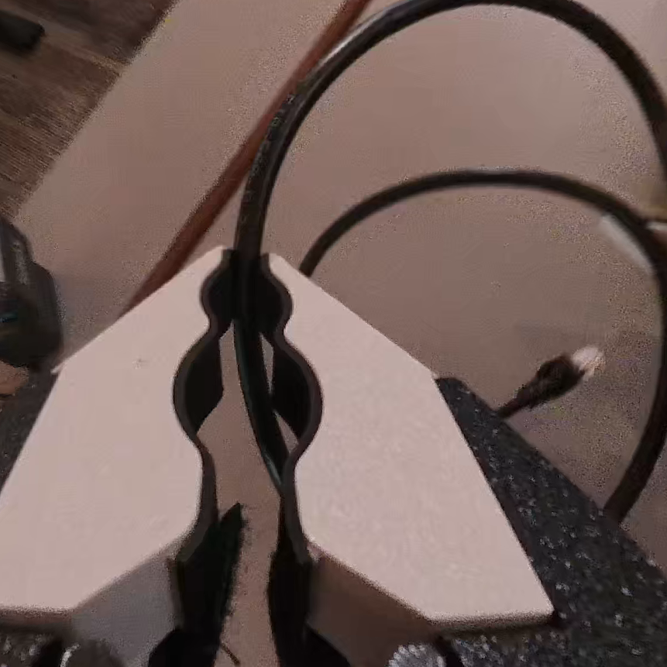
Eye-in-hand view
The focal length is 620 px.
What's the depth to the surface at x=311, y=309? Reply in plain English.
From the lens, the surface at x=311, y=309 is about 112mm away.
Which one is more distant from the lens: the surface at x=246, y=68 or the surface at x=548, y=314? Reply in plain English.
From the camera's viewpoint, the farther of the surface at x=246, y=68 and the surface at x=548, y=314 is the surface at x=246, y=68.
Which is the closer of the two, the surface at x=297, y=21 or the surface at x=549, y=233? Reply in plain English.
The nearer to the camera, of the surface at x=297, y=21 and the surface at x=549, y=233, is the surface at x=549, y=233.
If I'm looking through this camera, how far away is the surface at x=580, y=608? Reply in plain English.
Relative to the camera, the surface at x=580, y=608 sits at a depth of 69mm.
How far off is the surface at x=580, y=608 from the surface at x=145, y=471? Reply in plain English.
Measured point to point, the surface at x=145, y=471 and the surface at x=580, y=608 are 51mm apart.
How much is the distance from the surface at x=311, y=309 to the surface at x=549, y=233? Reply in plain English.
The estimated distance from the surface at x=549, y=233 to the surface at x=311, y=309 is 307mm.
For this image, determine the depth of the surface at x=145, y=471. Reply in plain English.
Seen from the camera, the surface at x=145, y=471 lies at a depth of 77mm.
